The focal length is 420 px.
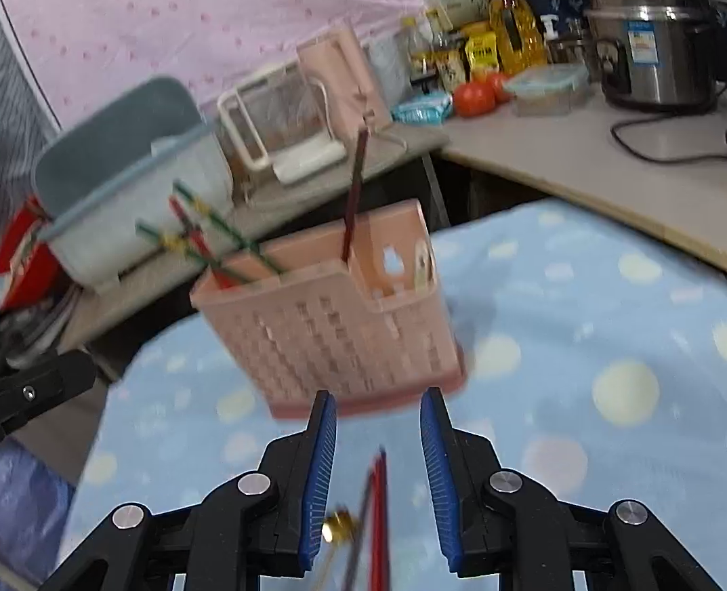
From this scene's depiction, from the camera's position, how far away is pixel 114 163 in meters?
0.80

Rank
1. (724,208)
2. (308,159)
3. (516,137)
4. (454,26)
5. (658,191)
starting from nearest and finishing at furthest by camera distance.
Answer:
1. (724,208)
2. (658,191)
3. (516,137)
4. (308,159)
5. (454,26)

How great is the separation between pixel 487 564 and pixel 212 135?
0.78m

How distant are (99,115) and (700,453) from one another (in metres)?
1.01

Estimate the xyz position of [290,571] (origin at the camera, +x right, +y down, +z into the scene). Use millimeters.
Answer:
(-14, 51, 64)

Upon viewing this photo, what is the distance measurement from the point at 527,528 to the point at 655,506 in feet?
0.73

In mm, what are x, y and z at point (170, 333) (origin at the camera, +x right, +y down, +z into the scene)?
(-303, 59, 610)

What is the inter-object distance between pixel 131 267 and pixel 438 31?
93.3cm

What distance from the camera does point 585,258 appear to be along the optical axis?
0.41 metres

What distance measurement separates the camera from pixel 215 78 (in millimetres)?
840

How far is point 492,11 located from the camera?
0.75 m

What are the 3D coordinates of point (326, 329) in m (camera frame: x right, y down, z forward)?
(-0.027, 0.025, 0.303)

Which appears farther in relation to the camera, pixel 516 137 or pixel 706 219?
pixel 516 137

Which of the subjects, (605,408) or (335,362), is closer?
(605,408)

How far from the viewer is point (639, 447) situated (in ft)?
0.74

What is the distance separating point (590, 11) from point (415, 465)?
0.77m

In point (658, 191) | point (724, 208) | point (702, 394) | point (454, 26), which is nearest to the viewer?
point (702, 394)

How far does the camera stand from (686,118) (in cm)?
51.6

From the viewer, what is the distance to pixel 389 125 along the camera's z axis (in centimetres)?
86.4

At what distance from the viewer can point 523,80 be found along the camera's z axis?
0.70 m

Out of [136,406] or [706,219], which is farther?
[136,406]

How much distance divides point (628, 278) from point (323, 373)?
306 mm

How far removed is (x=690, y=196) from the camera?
0.36 meters
